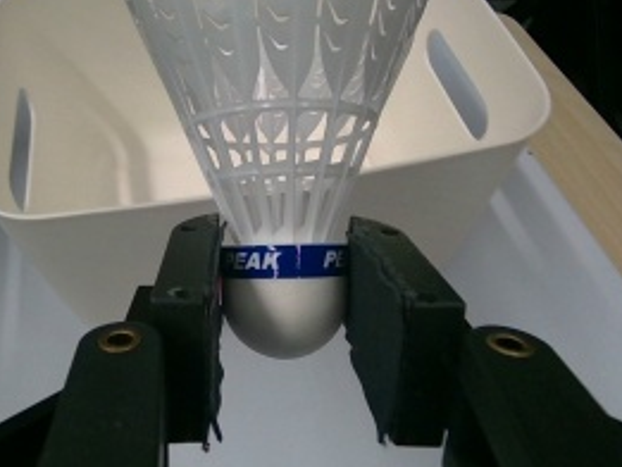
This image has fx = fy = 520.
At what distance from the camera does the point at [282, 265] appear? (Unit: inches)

The camera is 3.3 inches from the point at [282, 265].

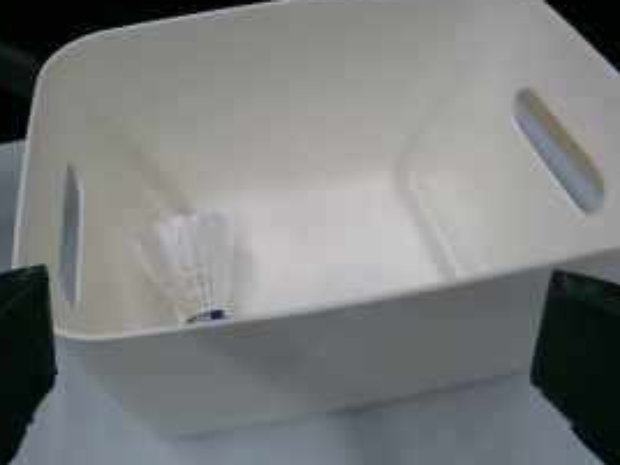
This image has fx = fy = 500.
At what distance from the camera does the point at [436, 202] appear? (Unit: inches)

The camera is 14.7 inches from the point at [436, 202].

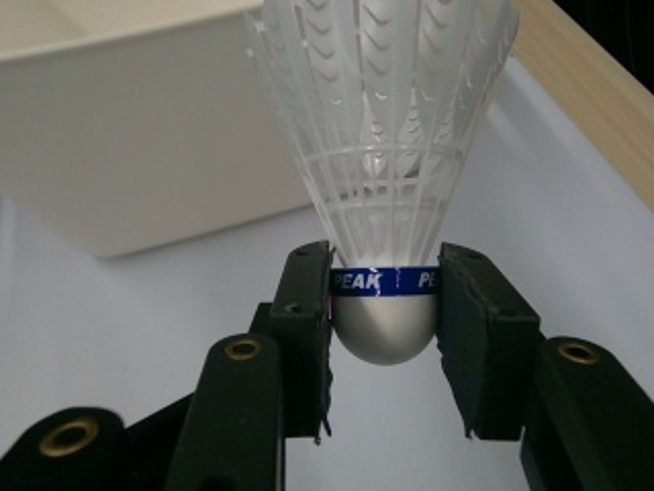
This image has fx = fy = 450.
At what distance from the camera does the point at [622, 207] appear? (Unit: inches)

The camera is 10.9 inches from the point at [622, 207].

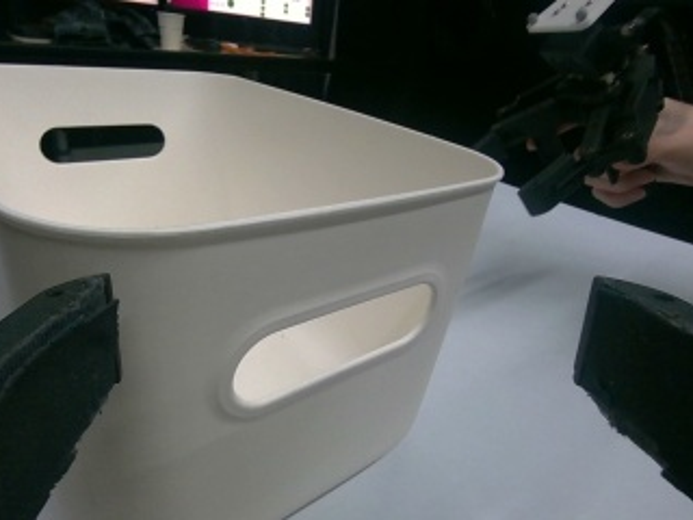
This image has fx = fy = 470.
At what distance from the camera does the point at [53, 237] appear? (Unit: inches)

The camera is 3.7 inches from the point at [53, 237].

